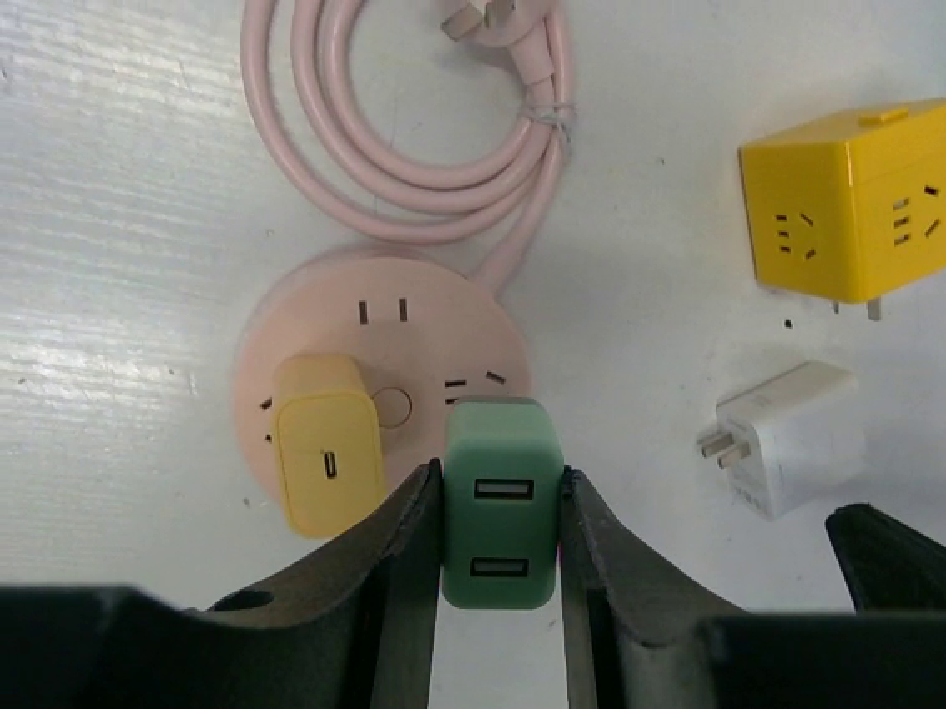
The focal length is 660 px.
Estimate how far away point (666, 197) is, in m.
0.260
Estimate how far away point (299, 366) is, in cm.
19.2
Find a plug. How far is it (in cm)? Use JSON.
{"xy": [501, 501], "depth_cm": 13.8}
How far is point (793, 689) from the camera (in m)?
0.031
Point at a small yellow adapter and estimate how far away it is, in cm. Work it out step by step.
Pixel: (329, 442)
Endpoints: (275, 450), (379, 439)
Span in pixels = √((379 - 275)² + (450 - 439)²) = 105 px
Actual span ≈ 2.7 cm
Distance = focal length · actual span / span in pixels = 660 · 2.7 / 105 = 17.0 cm
